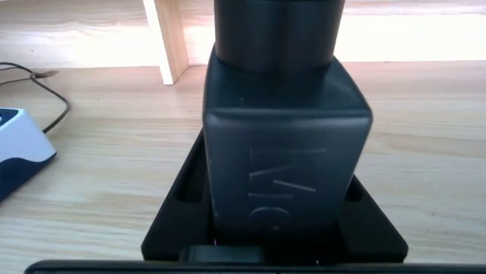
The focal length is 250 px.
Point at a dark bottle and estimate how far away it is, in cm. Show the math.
Location: (287, 118)
Edges: (203, 119), (371, 119)
Apparent size = 371 - 203 = 168 px
Real size: about 3.6 cm
Distance from the camera = focal length * real size / apparent size = 250 * 3.6 / 168 = 5.4 cm
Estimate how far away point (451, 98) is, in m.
0.35
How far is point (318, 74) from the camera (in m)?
0.06
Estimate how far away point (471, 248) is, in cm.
18.3
